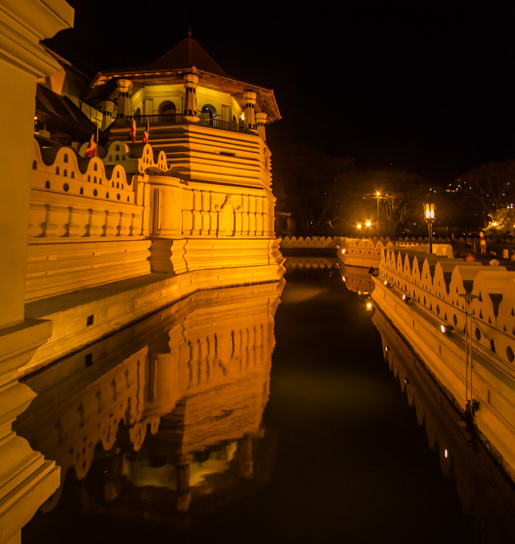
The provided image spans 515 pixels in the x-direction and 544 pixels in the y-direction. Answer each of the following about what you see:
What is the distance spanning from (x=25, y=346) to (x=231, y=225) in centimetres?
1461

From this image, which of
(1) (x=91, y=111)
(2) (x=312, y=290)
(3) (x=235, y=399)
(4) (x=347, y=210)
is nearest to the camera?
(3) (x=235, y=399)

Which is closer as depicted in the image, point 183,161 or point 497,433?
point 497,433

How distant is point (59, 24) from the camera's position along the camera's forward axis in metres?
2.07

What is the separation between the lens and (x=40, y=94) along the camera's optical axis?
16547 millimetres

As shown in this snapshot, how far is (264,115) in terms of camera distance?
20375mm

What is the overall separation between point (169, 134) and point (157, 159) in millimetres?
3082

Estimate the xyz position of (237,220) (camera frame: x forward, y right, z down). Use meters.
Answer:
(16.64, -0.89, -2.30)

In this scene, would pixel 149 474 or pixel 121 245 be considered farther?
pixel 121 245

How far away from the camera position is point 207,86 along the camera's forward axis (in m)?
19.3

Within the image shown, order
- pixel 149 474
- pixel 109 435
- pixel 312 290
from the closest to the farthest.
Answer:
1. pixel 149 474
2. pixel 109 435
3. pixel 312 290

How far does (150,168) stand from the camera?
42.5ft

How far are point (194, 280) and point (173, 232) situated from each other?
1.85m

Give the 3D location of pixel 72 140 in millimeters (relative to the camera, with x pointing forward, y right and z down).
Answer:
(18578, -9194, -6535)

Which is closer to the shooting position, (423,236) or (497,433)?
(497,433)

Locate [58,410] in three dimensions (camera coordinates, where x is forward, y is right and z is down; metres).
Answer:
(4.10, -2.18, 1.52)

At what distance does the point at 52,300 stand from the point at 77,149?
11.0 m

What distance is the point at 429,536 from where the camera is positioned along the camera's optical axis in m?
2.45

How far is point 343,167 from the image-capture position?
4472cm

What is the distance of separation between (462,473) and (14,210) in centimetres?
371

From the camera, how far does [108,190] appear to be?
9648 millimetres

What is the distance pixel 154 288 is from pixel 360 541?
311 inches

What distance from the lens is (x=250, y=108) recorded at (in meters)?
19.6
